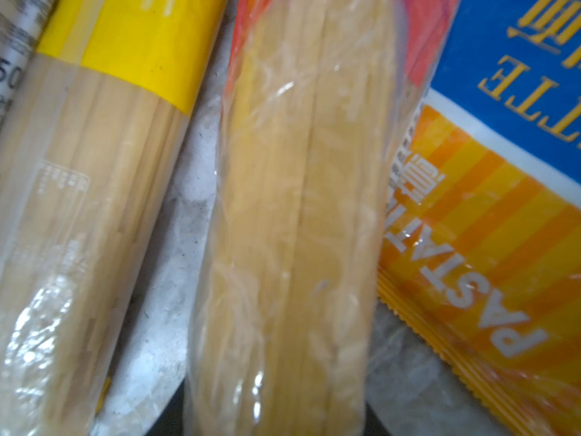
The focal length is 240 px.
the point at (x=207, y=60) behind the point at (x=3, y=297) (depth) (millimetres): 29
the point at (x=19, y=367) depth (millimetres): 73
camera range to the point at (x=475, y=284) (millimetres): 88
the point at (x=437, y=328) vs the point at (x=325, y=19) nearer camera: point at (x=325, y=19)
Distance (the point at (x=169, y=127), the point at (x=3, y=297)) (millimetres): 78
